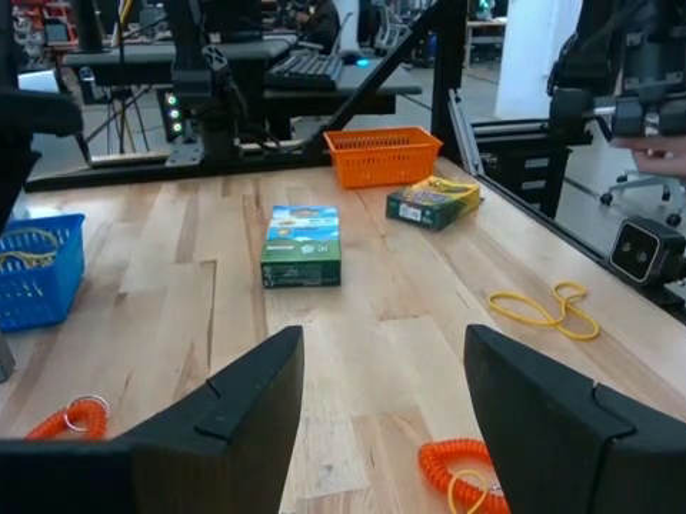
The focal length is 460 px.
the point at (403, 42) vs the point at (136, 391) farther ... The point at (403, 42)
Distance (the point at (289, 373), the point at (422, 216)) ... 46 cm
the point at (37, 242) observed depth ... 44 cm
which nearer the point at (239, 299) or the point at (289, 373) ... The point at (289, 373)
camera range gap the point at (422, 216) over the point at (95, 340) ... 16 cm
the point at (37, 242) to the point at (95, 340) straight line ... 14 cm
